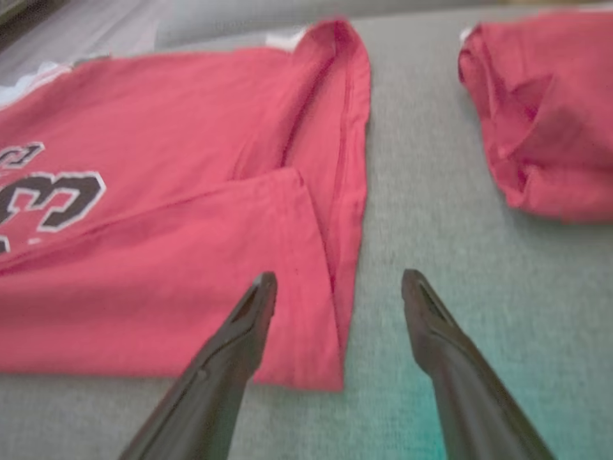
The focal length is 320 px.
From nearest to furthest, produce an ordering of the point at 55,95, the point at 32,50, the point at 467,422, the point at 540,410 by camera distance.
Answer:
the point at 467,422, the point at 540,410, the point at 55,95, the point at 32,50

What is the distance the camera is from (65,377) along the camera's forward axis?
13.5 centimetres

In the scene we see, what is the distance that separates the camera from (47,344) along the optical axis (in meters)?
0.140

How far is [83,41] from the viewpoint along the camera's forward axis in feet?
5.577

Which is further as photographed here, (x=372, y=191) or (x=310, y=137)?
(x=310, y=137)

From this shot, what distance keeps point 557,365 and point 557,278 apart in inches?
1.38

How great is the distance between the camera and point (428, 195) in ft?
0.485

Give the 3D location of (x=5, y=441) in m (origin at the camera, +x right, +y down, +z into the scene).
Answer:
(-0.123, 0.086, 0.125)

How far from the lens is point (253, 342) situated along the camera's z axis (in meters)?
0.084

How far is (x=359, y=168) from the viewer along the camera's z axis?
6.32 inches

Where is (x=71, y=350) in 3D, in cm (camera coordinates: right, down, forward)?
(-10.0, 5.1, 13.6)

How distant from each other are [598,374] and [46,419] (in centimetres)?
20.9

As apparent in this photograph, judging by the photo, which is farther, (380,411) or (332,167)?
(332,167)

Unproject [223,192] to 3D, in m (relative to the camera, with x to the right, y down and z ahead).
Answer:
(-0.040, -0.018, 0.159)

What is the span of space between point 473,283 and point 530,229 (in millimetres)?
38

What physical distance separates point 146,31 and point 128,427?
1.899m

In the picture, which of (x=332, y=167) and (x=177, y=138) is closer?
(x=332, y=167)

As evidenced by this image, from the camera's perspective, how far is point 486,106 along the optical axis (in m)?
0.160

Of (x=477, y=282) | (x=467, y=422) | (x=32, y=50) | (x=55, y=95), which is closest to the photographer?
(x=467, y=422)

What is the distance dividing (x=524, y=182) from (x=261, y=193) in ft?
0.387

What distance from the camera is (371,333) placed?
0.117 metres

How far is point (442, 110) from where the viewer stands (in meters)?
0.183

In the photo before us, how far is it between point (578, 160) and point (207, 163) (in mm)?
174
